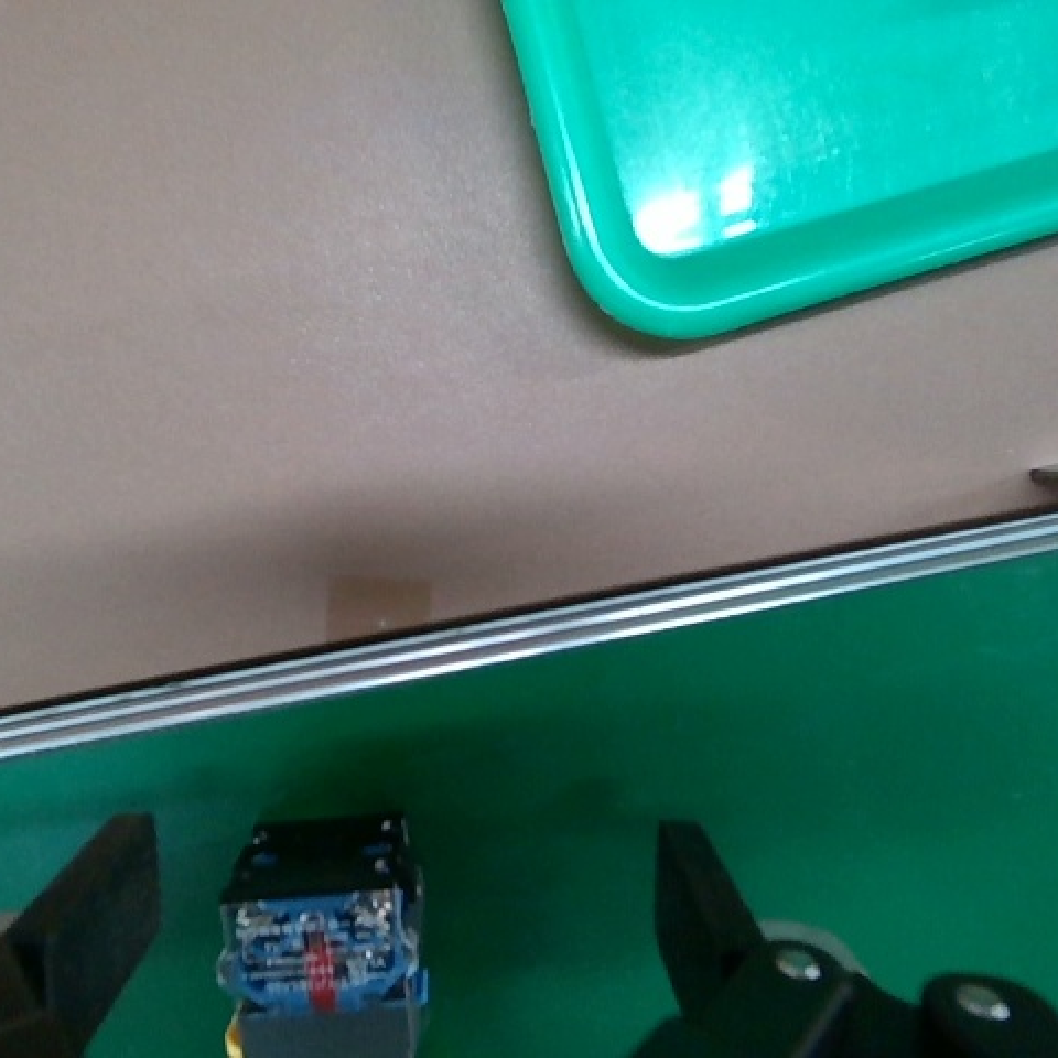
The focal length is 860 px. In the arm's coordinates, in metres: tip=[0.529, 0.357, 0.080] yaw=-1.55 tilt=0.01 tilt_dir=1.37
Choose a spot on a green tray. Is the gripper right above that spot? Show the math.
Green tray: at (757, 164)
Going straight down, the gripper lands at: (414, 842)
Gap right in the picture ≈ 0.088 m
Gap up in the picture ≈ 0.149 m
Picture right, in the arm's axes = (cos(yaw), sin(yaw)) = (cos(-1.55), sin(-1.55)) = (0.021, -1.000)
Picture up, in the arm's axes = (-sin(yaw), cos(yaw)) = (1.000, 0.021)
Move = gap right × picture right + gap up × picture up = 0.088 × (0.021, -1.000) + 0.149 × (1.000, 0.021) = (0.151, -0.085) m
New position = tip + move = (0.529, 0.357) + (0.151, -0.085) = (0.680, 0.272) m
Distance to move = √(0.151² + (-0.085)²) = 0.173 m
Lined up (within 0.02 m)? 0.173 ≥ 0.02, so no
